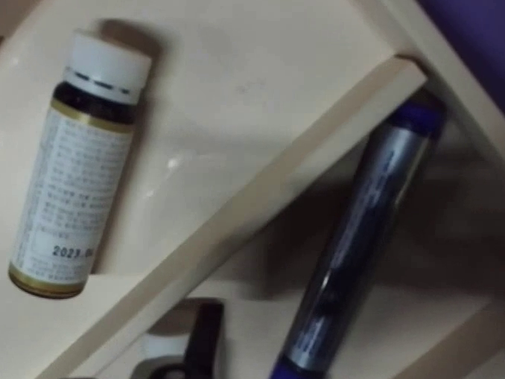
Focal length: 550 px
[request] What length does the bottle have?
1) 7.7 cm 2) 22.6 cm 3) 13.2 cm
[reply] 1)
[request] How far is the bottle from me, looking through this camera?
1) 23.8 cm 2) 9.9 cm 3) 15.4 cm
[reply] 3)
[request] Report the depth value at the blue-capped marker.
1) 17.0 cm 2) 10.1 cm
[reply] 1)
